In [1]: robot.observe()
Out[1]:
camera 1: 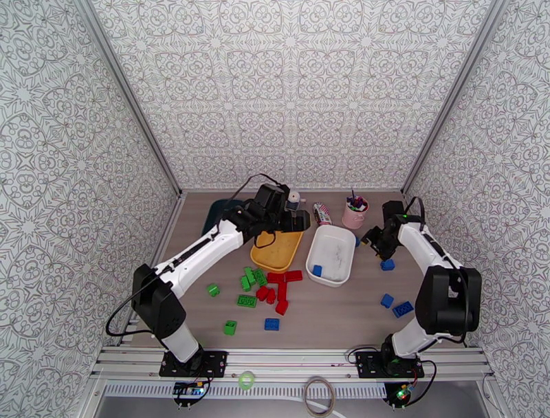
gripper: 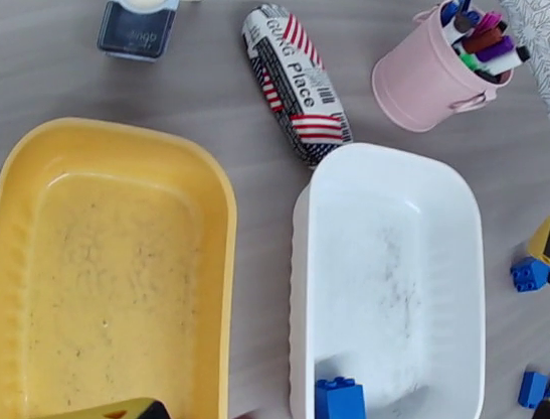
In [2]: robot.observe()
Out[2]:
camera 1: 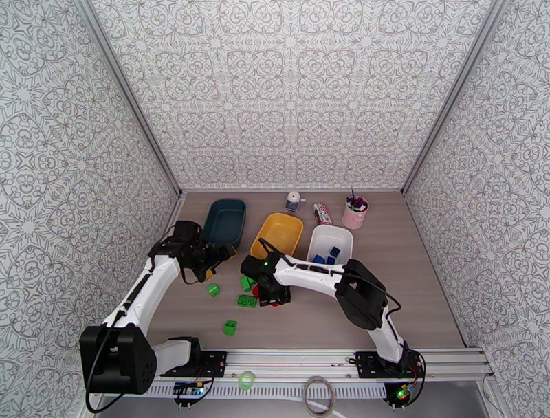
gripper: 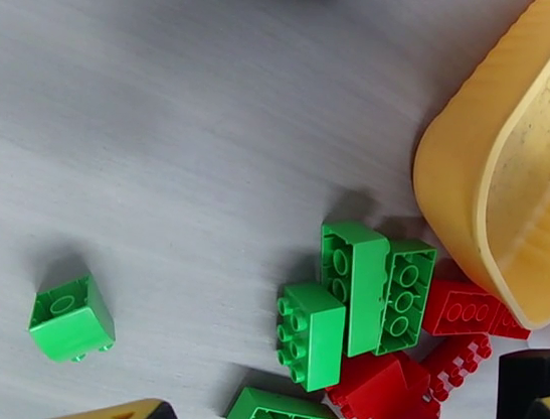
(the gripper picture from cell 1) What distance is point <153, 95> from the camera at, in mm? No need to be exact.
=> 335
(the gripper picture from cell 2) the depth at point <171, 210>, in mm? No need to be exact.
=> 185
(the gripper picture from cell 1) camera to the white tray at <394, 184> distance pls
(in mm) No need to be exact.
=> 362
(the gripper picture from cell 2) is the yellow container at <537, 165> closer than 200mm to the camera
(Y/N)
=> N.
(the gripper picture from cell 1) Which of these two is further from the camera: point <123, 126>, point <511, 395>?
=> point <511, 395>
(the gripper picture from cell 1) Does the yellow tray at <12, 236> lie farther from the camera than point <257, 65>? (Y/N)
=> N.
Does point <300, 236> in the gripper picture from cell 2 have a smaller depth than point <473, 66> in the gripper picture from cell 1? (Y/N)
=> Y.
